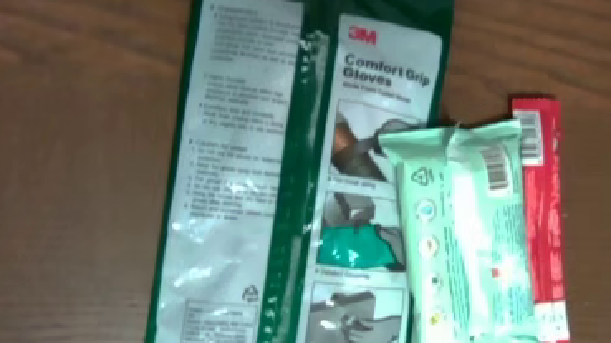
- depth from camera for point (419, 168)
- The depth is 27.4 cm.
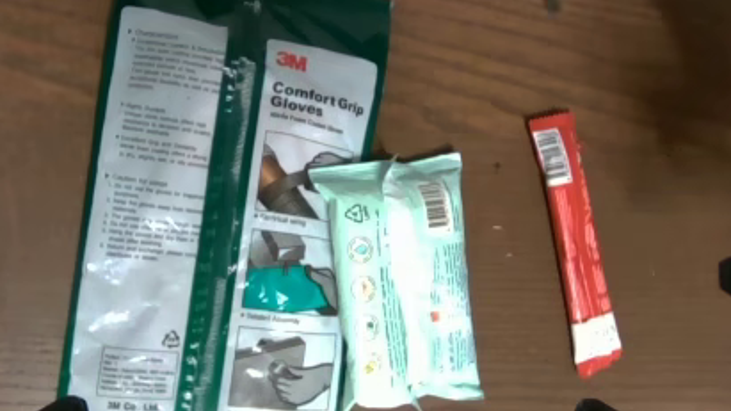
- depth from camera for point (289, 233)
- The depth is 27.8 cm.
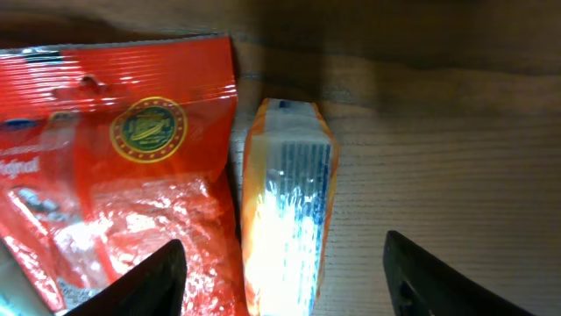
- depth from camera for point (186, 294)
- The depth is 13.3 cm.
